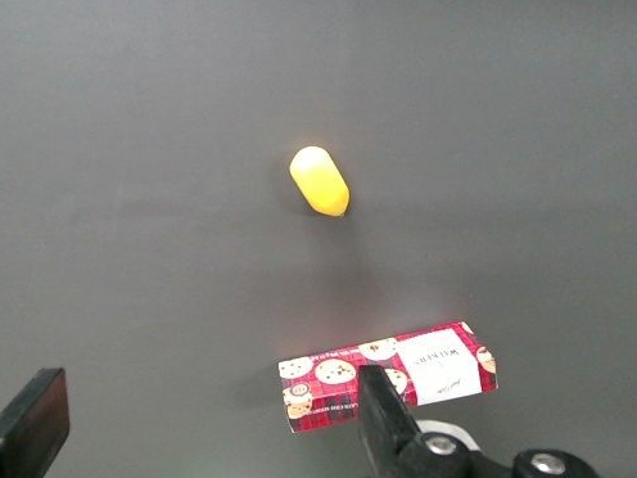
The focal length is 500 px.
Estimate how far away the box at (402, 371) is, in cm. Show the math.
True span ~ 24.8 cm
Edges: (283, 397), (489, 353)
Span in the image = sqrt((489 - 283)**2 + (397 - 353)**2) = 211 px
Depth = focal length * true span / span in the image = 500 * 24.8 / 211 = 58.8 cm
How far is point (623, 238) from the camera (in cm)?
60.4
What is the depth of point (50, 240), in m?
0.60
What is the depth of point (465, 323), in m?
0.63
